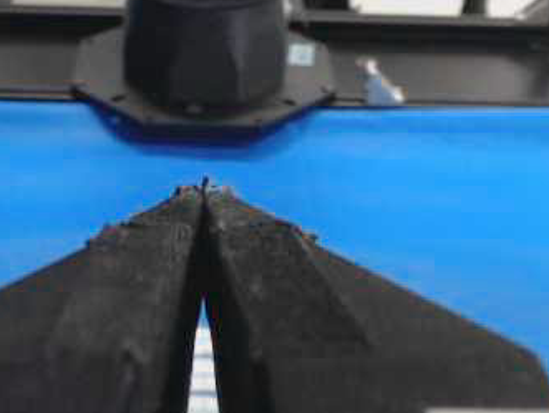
Q: Any idea how far the surface at x=536, y=294 is from the surface at x=312, y=191, in cm?
A: 17.0 centimetres
Q: Taking the surface at x=498, y=284 as the reference, how far behind it is the surface at x=77, y=38 in depth, in cm?
A: 30.2 centimetres
Q: distance from the surface at x=50, y=118 to the surface at x=498, y=284, in cm?
A: 36.6 centimetres
Q: What distance separates the surface at x=50, y=118 from the camera, in cm?
A: 81.3 centimetres
